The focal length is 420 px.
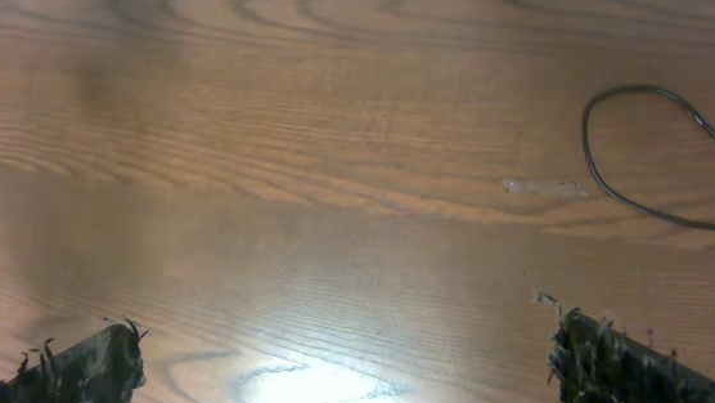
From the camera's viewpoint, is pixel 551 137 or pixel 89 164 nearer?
pixel 551 137

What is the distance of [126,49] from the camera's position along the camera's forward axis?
55.6 centimetres

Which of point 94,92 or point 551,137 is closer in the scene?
point 551,137

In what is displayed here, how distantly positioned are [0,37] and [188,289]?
49.8cm

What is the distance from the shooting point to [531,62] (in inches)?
18.23

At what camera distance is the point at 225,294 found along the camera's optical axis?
486 millimetres

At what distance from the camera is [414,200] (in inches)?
18.27

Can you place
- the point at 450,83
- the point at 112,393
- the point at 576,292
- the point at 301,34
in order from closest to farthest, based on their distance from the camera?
the point at 112,393 → the point at 576,292 → the point at 450,83 → the point at 301,34

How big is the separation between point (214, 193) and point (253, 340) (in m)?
0.18

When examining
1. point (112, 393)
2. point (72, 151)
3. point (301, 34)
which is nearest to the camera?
point (112, 393)

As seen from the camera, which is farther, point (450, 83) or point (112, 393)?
point (450, 83)

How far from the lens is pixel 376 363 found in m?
0.45

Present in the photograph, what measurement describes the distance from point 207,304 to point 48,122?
357 millimetres

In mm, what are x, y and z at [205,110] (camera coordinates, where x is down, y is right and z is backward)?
(-116, -195, -523)

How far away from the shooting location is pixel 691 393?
0.07 m

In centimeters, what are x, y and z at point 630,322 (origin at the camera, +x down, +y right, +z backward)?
(11.7, 26.3, -41.3)

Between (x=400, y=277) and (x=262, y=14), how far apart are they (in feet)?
1.21

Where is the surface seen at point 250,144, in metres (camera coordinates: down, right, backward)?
(-0.069, -0.132, -0.506)

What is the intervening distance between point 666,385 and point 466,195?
1.298 ft

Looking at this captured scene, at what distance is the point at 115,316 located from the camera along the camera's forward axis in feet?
1.66

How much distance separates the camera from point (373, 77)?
1.611 feet

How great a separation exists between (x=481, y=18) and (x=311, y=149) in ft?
0.80

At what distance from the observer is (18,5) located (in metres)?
0.60
